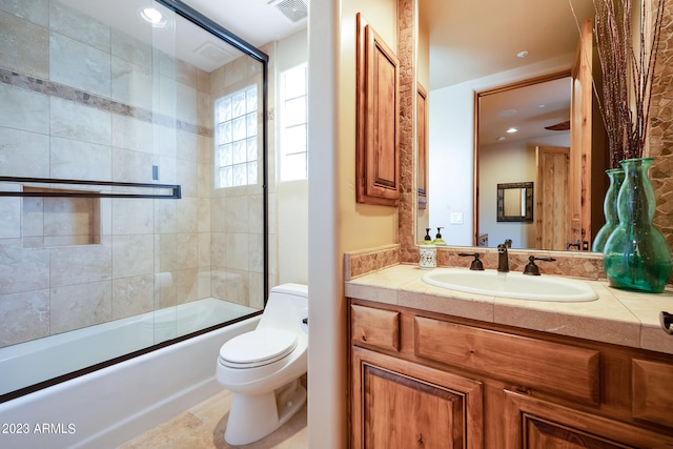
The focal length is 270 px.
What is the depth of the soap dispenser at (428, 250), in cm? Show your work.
Edge pixels: (427, 227), (427, 268)
Actual span ≈ 19.9 cm
Span in the image = 268 - 227 = 41 px
Depth = focal length * actual span / span in the image = 270 * 19.9 / 41 = 131.0 cm
